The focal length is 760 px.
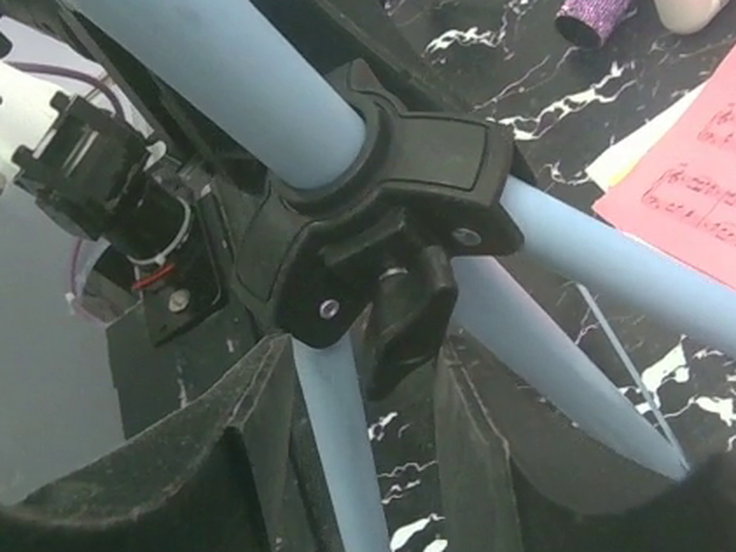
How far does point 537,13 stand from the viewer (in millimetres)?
551

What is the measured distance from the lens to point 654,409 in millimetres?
369

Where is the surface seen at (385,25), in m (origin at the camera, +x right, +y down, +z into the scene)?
(0.005, -0.076, 0.228)

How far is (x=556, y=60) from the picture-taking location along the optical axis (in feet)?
1.700

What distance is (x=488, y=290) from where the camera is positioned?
0.597 ft

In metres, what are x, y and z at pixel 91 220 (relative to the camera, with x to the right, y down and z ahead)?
(-0.199, -0.040, 0.545)

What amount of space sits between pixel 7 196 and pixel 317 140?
0.809 meters

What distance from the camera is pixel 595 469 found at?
3.14 inches

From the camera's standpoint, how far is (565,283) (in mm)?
429

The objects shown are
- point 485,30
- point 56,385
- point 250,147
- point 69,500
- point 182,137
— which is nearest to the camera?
point 69,500

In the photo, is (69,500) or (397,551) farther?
(397,551)

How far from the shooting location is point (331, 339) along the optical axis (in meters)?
0.151

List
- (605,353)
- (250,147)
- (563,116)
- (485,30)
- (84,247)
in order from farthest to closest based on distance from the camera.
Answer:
(84,247)
(485,30)
(563,116)
(605,353)
(250,147)

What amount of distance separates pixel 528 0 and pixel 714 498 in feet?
1.888

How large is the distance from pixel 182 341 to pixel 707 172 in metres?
0.377

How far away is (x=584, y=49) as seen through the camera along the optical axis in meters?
0.511

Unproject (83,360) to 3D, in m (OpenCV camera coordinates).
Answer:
(-0.232, 0.069, 0.620)

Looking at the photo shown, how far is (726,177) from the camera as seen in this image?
1.340ft

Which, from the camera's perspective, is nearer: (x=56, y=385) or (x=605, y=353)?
(x=605, y=353)

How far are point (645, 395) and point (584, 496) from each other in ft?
1.084

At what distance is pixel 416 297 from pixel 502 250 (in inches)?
0.77

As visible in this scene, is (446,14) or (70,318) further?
(70,318)

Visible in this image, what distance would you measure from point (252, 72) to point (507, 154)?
0.046m
